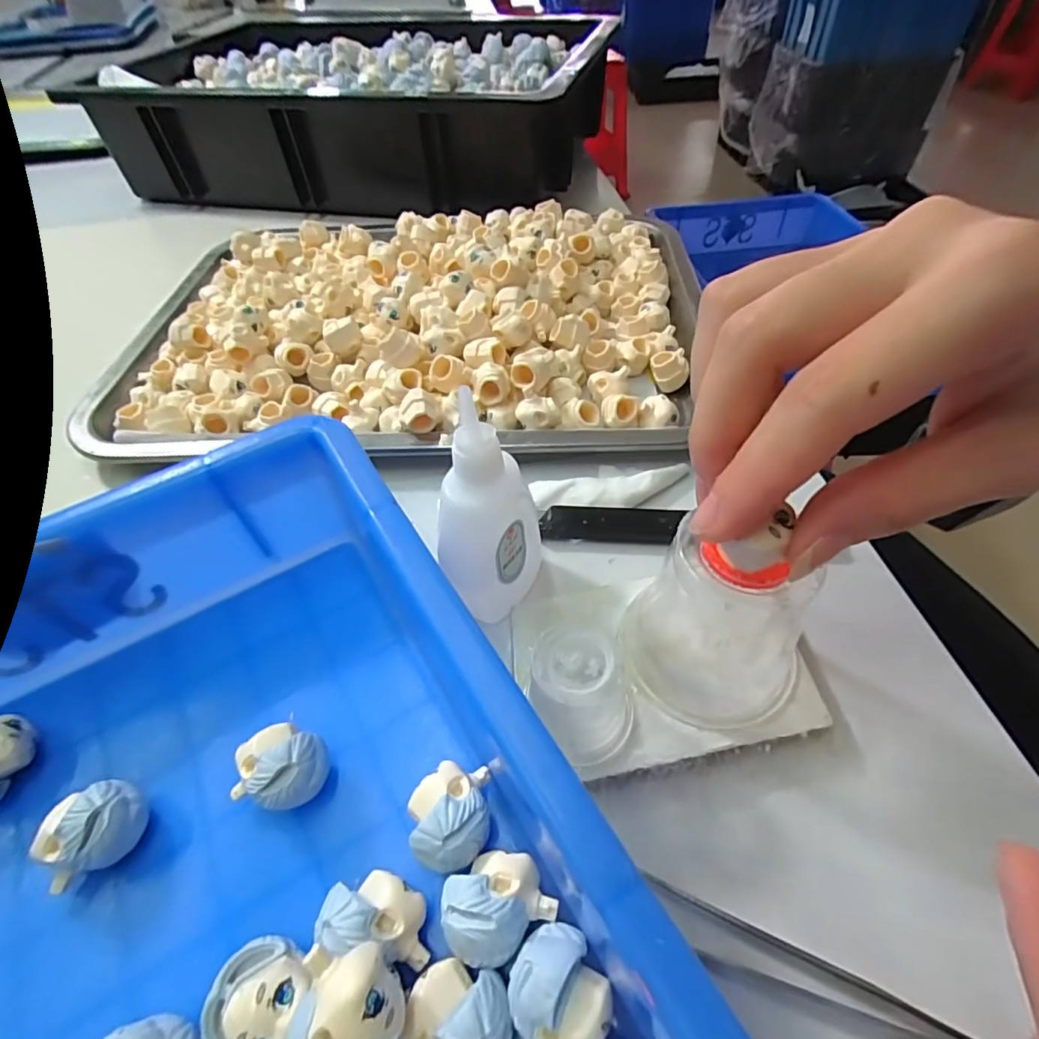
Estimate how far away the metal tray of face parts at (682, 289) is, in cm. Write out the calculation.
Edges: (63, 428), (692, 408)
Physical span ~ 38.9 cm
Apparent span = sqrt((692 - 63)**2 + (428 - 408)**2) = 629 px
Focal length ~ 540 px
Depth = focal length * physical span / apparent span = 540 * 38.9 / 629 = 33.4 cm
